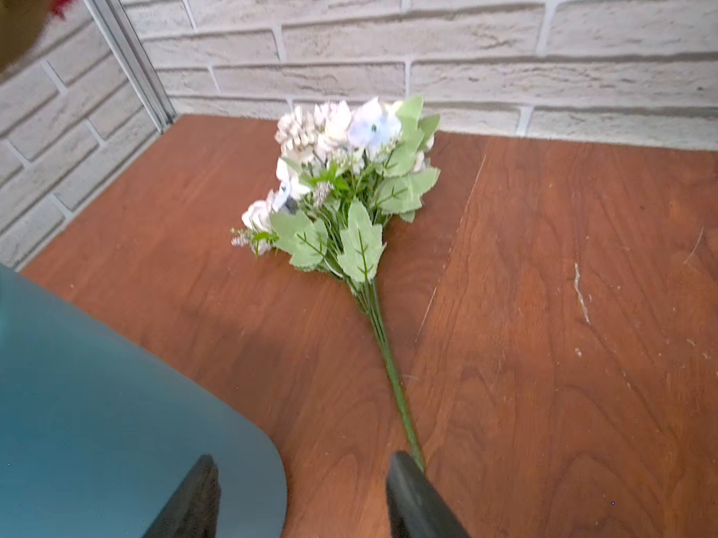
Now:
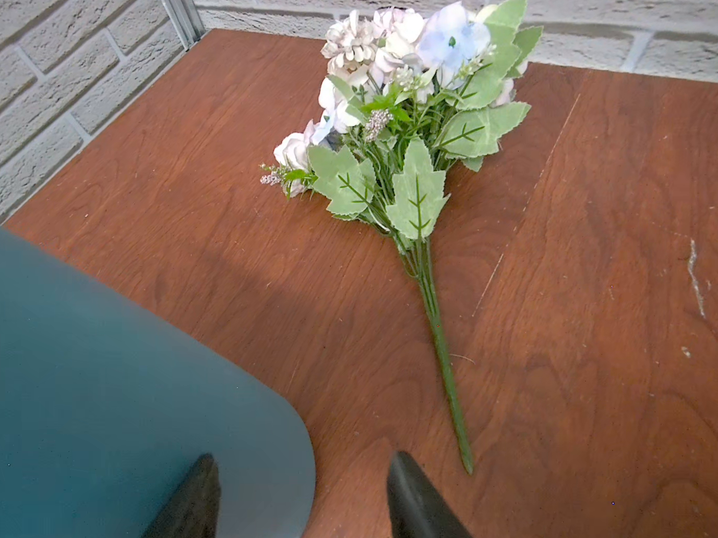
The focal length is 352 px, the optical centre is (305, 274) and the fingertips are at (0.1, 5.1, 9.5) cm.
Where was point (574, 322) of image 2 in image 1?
[494, 338]
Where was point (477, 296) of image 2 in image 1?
[418, 324]
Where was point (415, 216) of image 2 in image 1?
[361, 263]
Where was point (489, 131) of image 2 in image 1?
[412, 191]
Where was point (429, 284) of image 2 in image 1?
[378, 318]
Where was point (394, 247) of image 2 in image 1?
[348, 290]
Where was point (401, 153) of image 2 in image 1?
[344, 213]
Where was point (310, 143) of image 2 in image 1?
[272, 209]
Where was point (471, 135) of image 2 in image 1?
[399, 195]
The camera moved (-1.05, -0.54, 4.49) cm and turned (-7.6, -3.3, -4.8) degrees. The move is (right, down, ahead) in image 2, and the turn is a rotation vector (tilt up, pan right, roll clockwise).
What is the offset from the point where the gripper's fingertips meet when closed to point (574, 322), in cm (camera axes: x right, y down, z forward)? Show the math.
Match in image 1: (494, 338)
Lens distortion: small
Corrected for the turn = (494, 338) rotated by (7.6, 3.3, 4.8) degrees = (513, 309)
Shift in x = 513 - 574 = -61 px
Pixels from centre = 513 - 305 = 208 px
Depth = (focal length × move right - pixels from centre × move ahead) / shift = (352 × (-1.05) - 208 × 4.49) / (-61) = (-369.6 - 933.92) / (-61) = -1303.52 / (-61) = 21.4 cm
Right of the camera ≈ 16.5 cm
Down from the camera ≈ 2.7 cm
From the fingertips = (right, down, depth) - fingertips = (16.5, 2.7, 21.4) - (0.1, 5.1, 9.5) = (16.4, -2.4, 11.9) cm
Between the fingers? no
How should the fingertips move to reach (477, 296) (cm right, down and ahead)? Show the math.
Match in image 1: (418, 324)
Lens distortion: small
Corrected for the turn = (418, 324) rotated by (7.6, 3.3, 4.8) degrees = (437, 288)
Shift in x = 437 - 477 = -40 px
Pixels from centre = 437 - 305 = 132 px
Depth = (focal length × move right - pixels from centre × move ahead) / shift = (352 × (-1.05) - 132 × 4.49) / (-40) = (-369.6 - 592.68) / (-40) = -962.28 / (-40) = 24.1 cm
Right of the camera ≈ 11.9 cm
Down from the camera ≈ 1.4 cm
From the fingertips = (right, down, depth) - fingertips = (11.9, 1.4, 24.1) - (0.1, 5.1, 9.5) = (11.8, -3.7, 14.6) cm
Between the fingers? no
